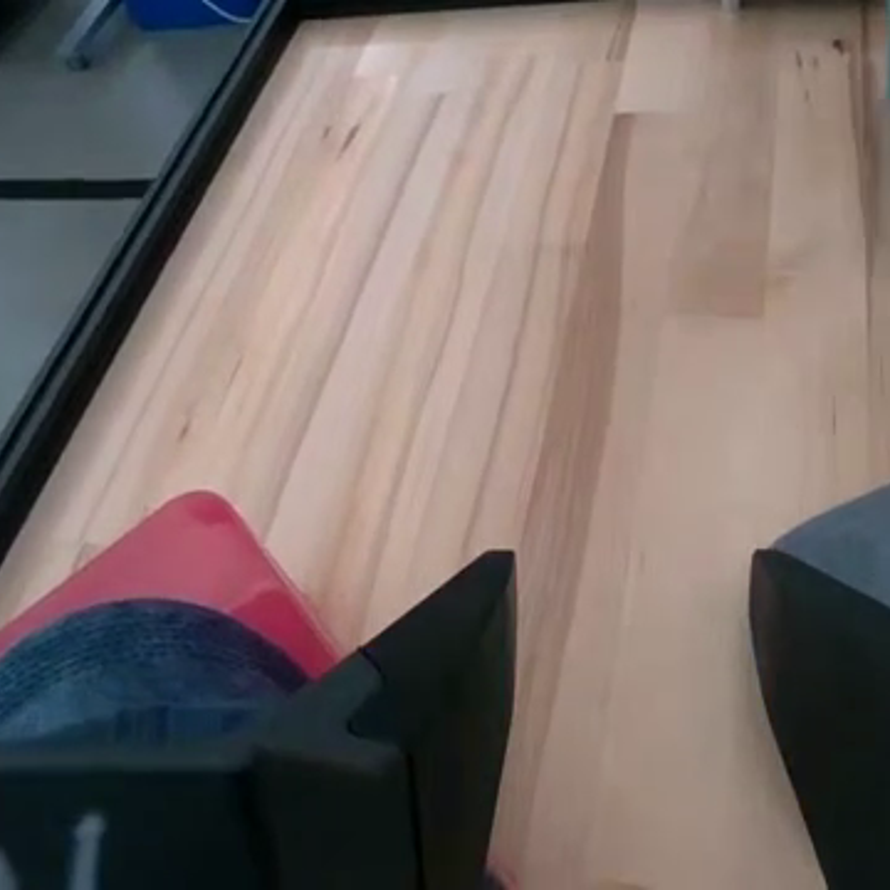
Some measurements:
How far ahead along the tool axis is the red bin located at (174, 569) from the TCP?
159 millimetres

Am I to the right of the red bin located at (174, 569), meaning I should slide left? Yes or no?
yes

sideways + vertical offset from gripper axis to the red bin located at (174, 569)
left 152 millimetres / down 83 millimetres

